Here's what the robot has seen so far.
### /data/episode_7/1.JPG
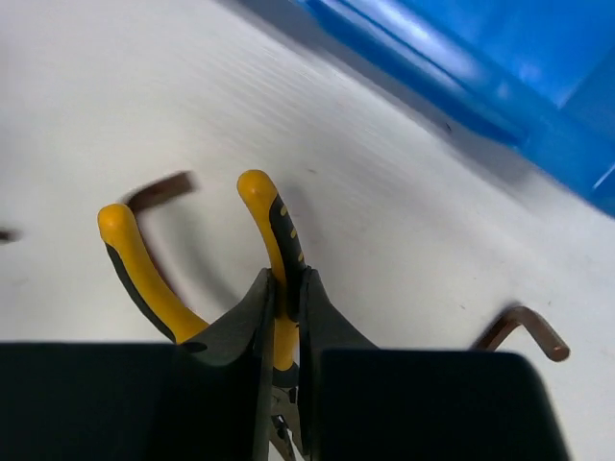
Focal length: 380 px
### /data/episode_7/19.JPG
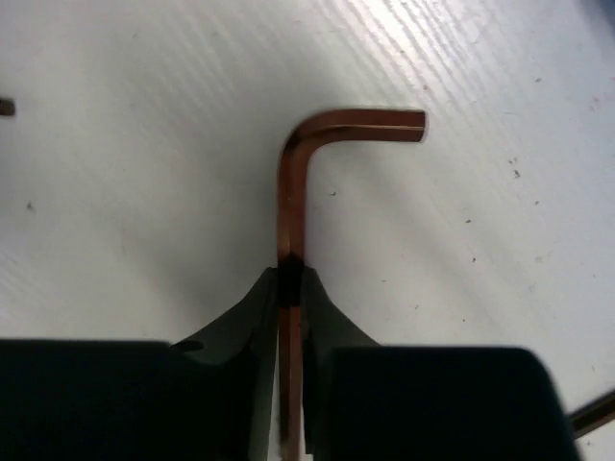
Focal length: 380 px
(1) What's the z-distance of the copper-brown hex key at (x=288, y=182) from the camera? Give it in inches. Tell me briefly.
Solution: The depth is 5.2 inches.
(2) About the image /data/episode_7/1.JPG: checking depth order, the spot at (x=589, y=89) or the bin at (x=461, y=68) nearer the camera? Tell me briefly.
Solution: The bin at (x=461, y=68) is closest.
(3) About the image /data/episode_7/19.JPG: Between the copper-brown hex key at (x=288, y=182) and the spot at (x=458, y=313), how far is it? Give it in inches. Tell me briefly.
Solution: 3.4 inches or so.
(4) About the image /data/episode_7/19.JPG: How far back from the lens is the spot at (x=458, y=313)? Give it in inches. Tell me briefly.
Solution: It's 6.0 inches away.
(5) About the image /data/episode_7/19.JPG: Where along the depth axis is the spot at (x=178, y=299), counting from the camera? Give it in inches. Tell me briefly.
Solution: Its depth is about 6.1 inches.
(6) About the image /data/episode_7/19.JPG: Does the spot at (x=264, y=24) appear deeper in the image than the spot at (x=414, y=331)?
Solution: no
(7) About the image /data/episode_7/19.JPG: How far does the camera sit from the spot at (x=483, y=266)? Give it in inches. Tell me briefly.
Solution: I'd say 5.6 inches.
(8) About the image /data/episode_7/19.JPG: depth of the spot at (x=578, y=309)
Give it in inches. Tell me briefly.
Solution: I'd estimate 5.9 inches.
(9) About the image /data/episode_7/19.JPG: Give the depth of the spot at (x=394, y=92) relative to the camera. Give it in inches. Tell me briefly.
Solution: It's 4.7 inches away.
